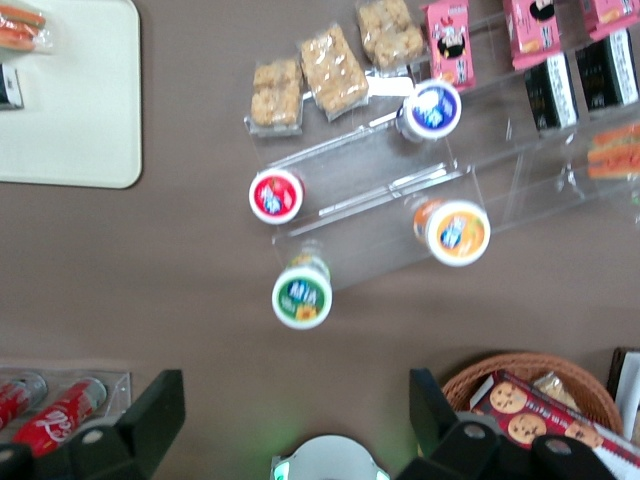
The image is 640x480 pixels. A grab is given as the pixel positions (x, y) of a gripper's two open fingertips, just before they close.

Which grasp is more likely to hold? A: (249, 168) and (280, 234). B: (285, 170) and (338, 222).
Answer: A

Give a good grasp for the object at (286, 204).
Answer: [[269, 161], [290, 227]]

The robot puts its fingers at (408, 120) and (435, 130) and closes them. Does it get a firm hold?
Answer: No

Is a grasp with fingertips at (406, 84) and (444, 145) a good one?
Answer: Yes

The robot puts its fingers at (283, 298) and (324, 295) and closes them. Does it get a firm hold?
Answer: No

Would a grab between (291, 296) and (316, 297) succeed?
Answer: No

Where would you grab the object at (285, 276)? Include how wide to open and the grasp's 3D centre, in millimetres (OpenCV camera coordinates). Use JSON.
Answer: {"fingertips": [[266, 280], [340, 300]], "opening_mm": 75, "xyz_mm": [-20, 49, 381]}

